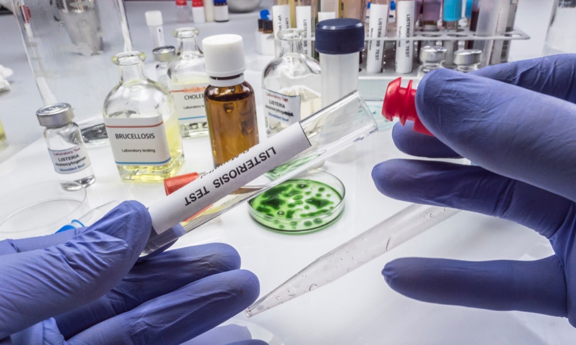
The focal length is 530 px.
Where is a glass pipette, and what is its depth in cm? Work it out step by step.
Pixel: (354, 254)
Edges: (246, 313), (453, 209)
Apparent span = √((453 − 246)² + (313 − 209)²) = 232 px
Real span ≈ 9.4 cm
Depth = focal length × real span / apparent span = 530 × 9.4 / 232 = 21.5 cm
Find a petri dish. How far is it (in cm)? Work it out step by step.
Pixel: (300, 204)
Edges: (250, 215), (343, 192)
Apparent span = √((343 − 250)² + (215 − 192)²) = 96 px
Real span ≈ 4.6 cm
Depth = focal length × real span / apparent span = 530 × 4.6 / 96 = 25.4 cm
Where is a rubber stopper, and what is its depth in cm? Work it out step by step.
Pixel: (402, 105)
Edges: (389, 83), (426, 135)
Apparent span = √((426 − 389)² + (135 − 83)²) = 64 px
Real span ≈ 2.3 cm
Depth = focal length × real span / apparent span = 530 × 2.3 / 64 = 19.0 cm
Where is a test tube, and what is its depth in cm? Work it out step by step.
Pixel: (256, 174)
Edges: (143, 252), (368, 108)
Apparent span = √((368 − 143)² + (252 − 108)²) = 267 px
Real span ≈ 10.3 cm
Depth = focal length × real span / apparent span = 530 × 10.3 / 267 = 20.4 cm
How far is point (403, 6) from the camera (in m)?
0.332
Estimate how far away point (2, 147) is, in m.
0.341
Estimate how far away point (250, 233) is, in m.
0.240
